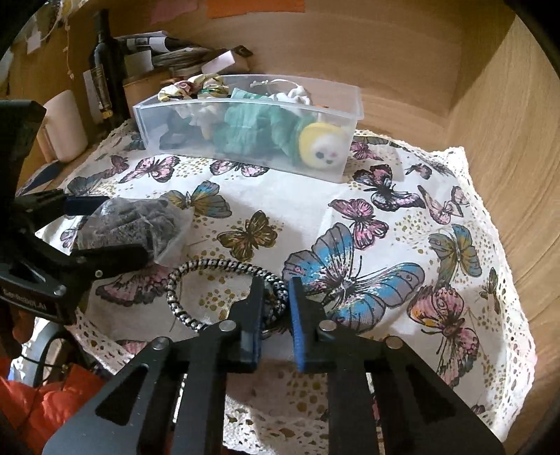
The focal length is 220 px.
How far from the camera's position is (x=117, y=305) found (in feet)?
0.36

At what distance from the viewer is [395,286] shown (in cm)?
10.5

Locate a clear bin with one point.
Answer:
[157,140]

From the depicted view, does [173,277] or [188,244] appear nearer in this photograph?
[173,277]

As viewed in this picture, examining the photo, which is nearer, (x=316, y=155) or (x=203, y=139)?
(x=316, y=155)

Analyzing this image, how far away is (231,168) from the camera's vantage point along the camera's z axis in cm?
21.6

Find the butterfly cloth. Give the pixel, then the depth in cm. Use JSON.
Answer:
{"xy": [350, 189], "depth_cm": 19.3}

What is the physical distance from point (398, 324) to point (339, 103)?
292 mm

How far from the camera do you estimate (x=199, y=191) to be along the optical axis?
19.0cm

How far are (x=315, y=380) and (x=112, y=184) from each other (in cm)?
28.4

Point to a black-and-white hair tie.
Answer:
[196,273]

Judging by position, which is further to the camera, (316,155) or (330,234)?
(316,155)

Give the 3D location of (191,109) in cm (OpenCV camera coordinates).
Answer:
(-8.3, -12.2, 17.9)

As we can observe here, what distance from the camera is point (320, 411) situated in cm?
7.8

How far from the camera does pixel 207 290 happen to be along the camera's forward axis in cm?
12.6

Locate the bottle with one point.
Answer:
(105, 66)

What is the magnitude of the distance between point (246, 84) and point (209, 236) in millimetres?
265

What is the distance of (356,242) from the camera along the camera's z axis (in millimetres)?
153

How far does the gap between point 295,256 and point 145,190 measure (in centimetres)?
16.8

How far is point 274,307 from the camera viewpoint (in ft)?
0.38

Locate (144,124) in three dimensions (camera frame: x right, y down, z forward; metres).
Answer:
(-0.160, -0.132, 0.207)
